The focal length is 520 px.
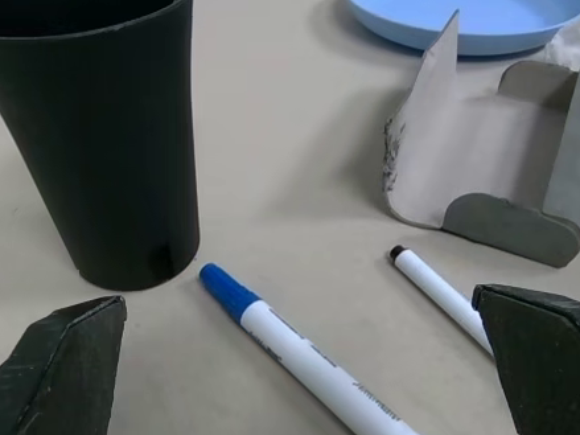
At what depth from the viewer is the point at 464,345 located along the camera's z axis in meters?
0.205

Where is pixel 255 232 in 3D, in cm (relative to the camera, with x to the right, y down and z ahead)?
(-1.6, 0.7, 24.6)

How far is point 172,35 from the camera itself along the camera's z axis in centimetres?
16.0

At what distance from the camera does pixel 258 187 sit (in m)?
0.271

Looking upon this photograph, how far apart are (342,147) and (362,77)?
89mm

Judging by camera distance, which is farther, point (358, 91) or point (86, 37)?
point (358, 91)

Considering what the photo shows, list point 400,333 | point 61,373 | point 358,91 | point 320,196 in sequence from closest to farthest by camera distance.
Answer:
point 61,373 < point 400,333 < point 320,196 < point 358,91

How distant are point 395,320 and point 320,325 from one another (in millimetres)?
31

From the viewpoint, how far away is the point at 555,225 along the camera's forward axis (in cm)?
21.9

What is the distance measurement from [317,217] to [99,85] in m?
0.131

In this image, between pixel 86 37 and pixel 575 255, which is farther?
pixel 575 255

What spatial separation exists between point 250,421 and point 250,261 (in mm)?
77

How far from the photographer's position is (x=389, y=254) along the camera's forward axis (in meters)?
0.240

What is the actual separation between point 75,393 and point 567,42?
0.415m

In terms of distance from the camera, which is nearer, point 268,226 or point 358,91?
point 268,226

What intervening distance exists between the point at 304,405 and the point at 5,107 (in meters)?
0.139

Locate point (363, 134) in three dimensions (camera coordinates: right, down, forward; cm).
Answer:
(4.3, -4.9, 31.4)

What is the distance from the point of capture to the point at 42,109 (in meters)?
0.153

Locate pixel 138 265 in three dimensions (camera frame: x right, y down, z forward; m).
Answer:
(-0.061, 0.019, 0.206)

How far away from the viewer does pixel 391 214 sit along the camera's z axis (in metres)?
0.260

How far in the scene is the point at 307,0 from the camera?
0.473 m

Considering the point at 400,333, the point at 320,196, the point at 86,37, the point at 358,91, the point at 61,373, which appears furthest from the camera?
the point at 358,91

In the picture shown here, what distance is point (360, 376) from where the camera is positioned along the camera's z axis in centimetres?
19.2
